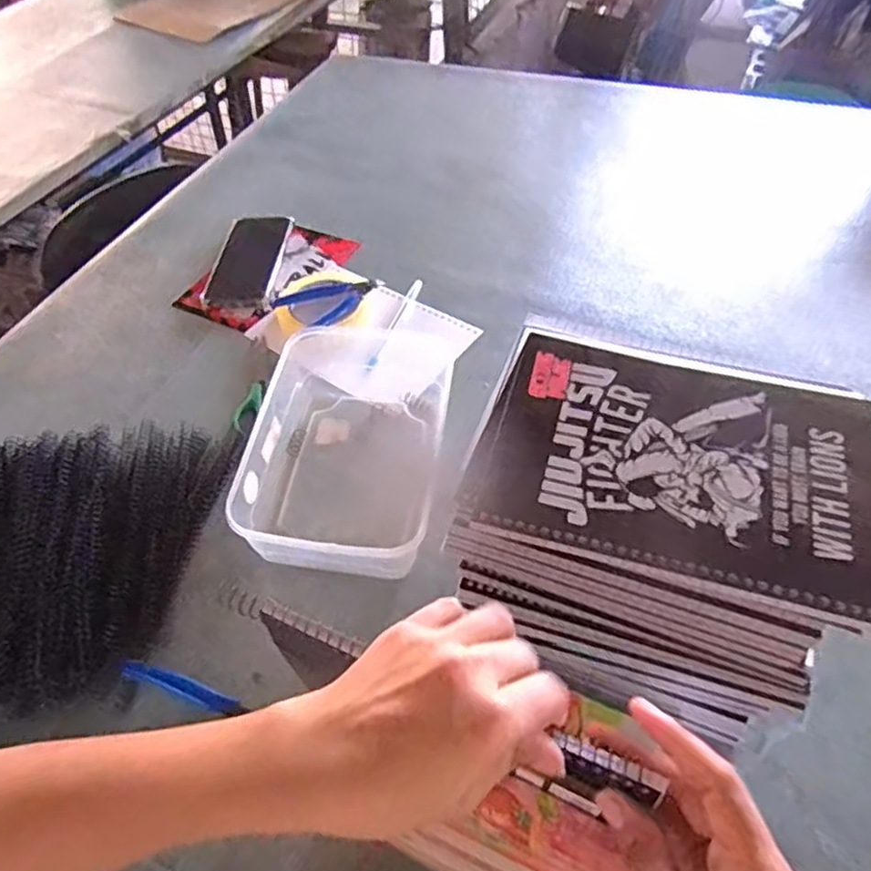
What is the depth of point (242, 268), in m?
0.83
